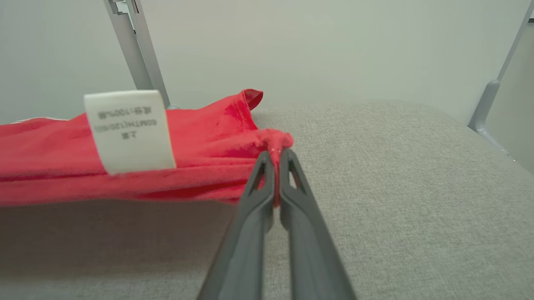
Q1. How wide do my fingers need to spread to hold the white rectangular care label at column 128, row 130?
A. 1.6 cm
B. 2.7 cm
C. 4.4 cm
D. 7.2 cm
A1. B

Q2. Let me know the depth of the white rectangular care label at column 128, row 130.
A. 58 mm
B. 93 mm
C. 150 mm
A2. B

